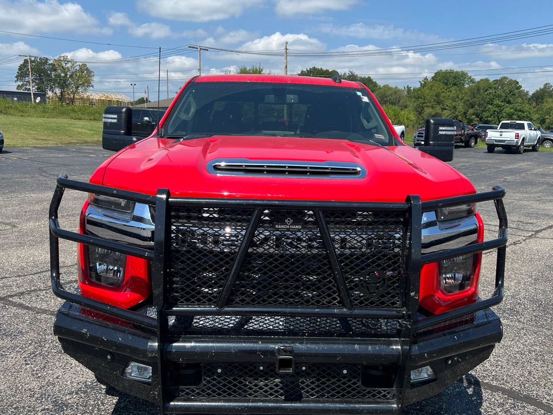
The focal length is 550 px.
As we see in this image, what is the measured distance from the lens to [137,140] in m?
3.85

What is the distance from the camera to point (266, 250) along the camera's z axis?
88.9 inches

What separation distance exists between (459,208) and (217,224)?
1144 mm

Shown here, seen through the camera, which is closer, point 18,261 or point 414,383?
point 414,383

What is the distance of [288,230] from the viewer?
2.26 metres

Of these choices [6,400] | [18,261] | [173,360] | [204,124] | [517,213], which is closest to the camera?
[173,360]

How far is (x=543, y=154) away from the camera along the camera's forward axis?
33630 millimetres

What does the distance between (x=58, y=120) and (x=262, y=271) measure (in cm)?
5775

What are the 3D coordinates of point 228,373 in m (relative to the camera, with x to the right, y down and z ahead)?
(-0.20, 0.69, 2.28)

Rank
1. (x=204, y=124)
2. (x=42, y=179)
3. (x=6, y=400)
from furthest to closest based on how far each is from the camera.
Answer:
1. (x=42, y=179)
2. (x=204, y=124)
3. (x=6, y=400)

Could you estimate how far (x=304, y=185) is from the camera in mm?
2333

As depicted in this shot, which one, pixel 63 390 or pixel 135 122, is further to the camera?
pixel 135 122

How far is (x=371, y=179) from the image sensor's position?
8.01ft

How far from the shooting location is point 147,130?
4199 mm

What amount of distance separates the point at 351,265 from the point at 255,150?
2.81ft

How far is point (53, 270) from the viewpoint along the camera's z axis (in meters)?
2.63

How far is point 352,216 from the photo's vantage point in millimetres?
2303

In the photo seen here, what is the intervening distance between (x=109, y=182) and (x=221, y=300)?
32.8 inches

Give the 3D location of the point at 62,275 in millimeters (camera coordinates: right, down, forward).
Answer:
(-2162, 685, 5531)

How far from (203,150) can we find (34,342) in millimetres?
2154

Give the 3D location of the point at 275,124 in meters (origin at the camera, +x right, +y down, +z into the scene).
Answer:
(0.00, -0.60, 3.96)

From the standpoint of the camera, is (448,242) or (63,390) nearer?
(448,242)

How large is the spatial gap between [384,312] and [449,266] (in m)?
0.48
